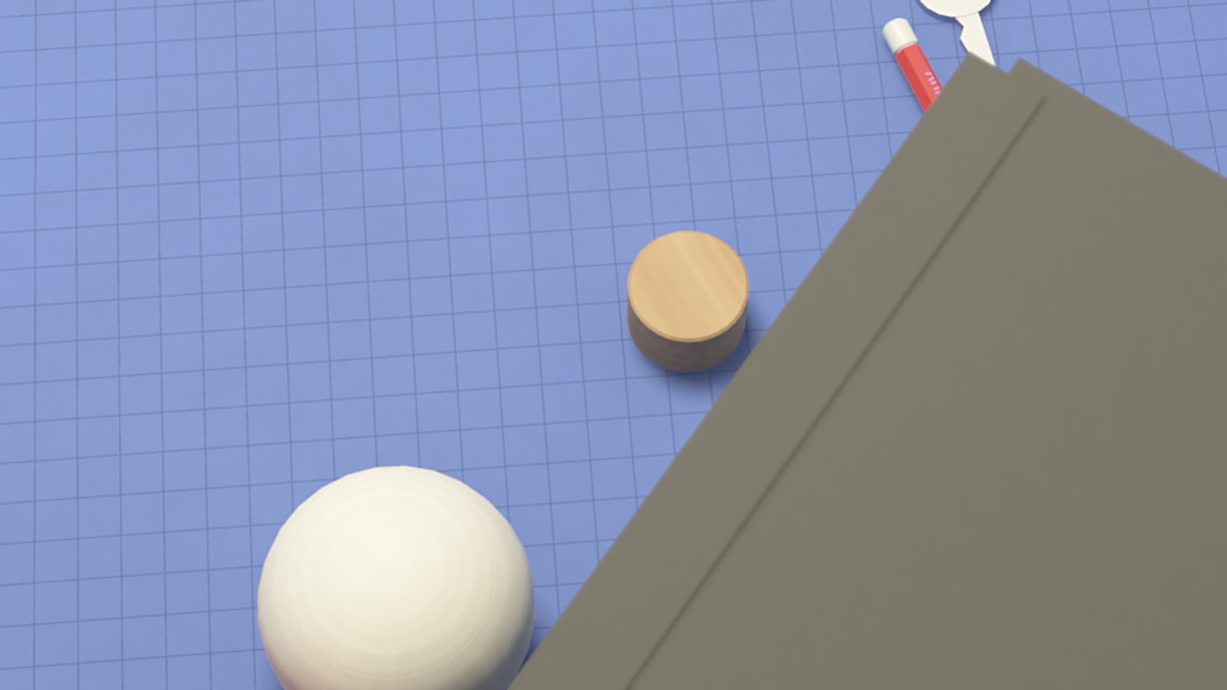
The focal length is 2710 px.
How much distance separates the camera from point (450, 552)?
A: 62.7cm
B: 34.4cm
A: 62.7cm
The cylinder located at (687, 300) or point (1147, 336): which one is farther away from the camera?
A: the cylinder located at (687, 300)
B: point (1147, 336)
A: the cylinder located at (687, 300)
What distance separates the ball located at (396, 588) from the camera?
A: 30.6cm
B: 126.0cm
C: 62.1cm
C: 62.1cm
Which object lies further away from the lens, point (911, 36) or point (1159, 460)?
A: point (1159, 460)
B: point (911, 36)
B: point (911, 36)
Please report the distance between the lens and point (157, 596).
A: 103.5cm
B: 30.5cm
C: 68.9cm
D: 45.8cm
C: 68.9cm
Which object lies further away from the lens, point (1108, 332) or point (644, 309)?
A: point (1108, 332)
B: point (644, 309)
B: point (644, 309)
